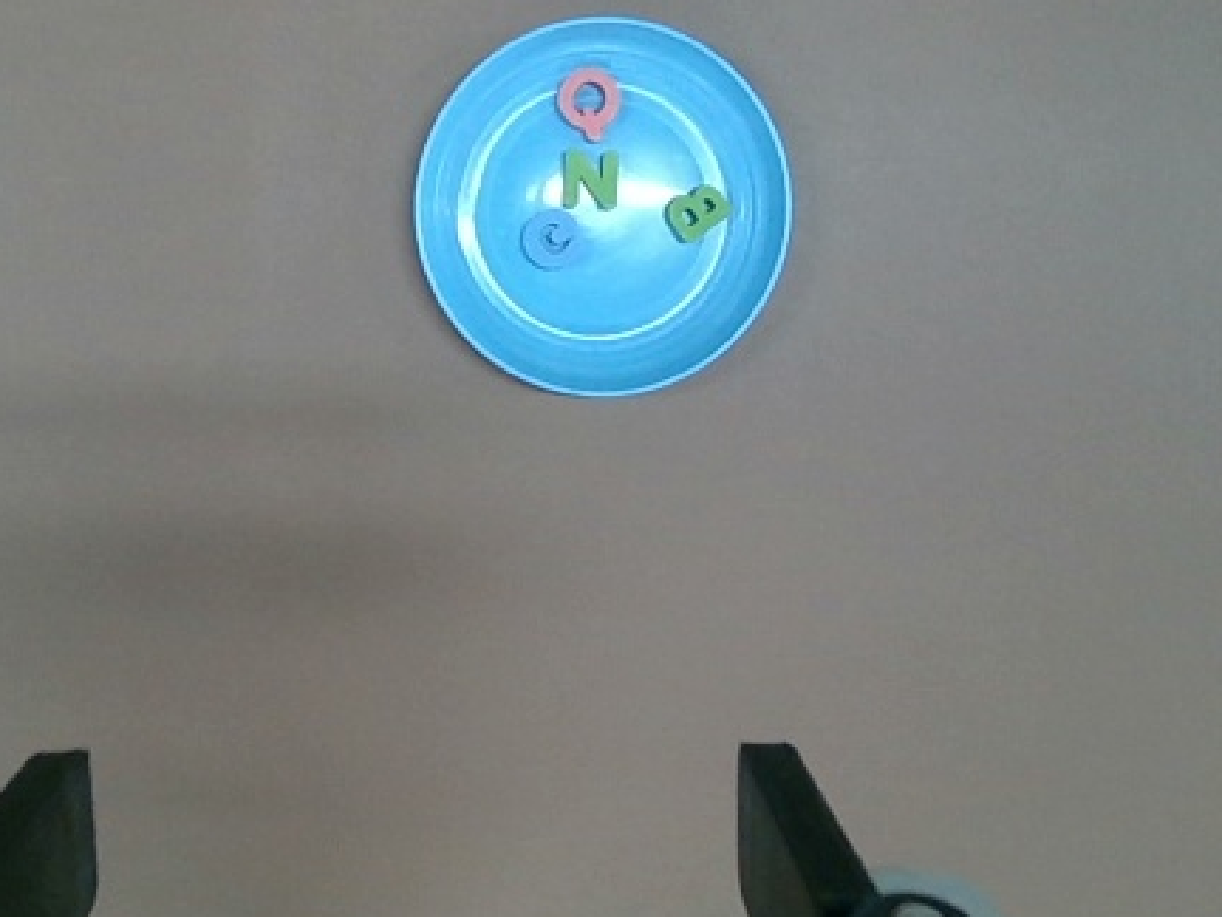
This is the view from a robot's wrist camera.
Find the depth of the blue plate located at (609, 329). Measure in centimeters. 59.6
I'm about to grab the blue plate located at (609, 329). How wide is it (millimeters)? 199
